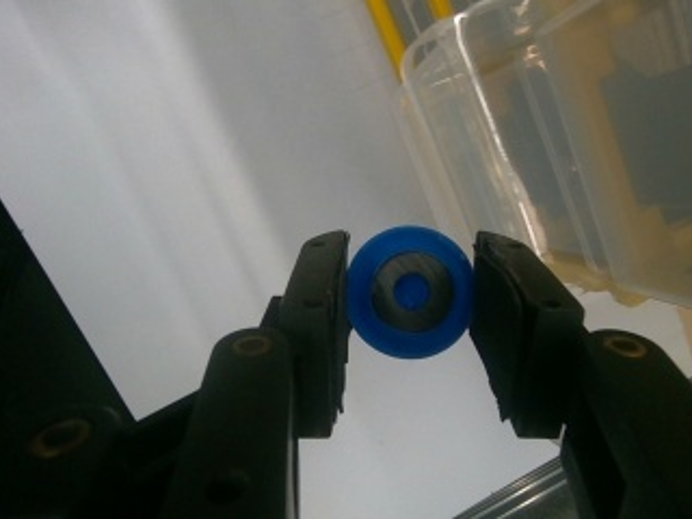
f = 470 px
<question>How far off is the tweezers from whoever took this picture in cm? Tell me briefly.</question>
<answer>This photo doesn't show any tweezers.</answer>
<question>Can you tell if the point at (x=593, y=403) is closer to the camera than the point at (x=293, y=74)? (Y/N)</question>
<answer>Y</answer>
<question>Which of the two, the point at (x=578, y=130) or the point at (x=254, y=158), is further from the camera? Tell me briefly.</question>
<answer>It would be the point at (x=254, y=158).</answer>
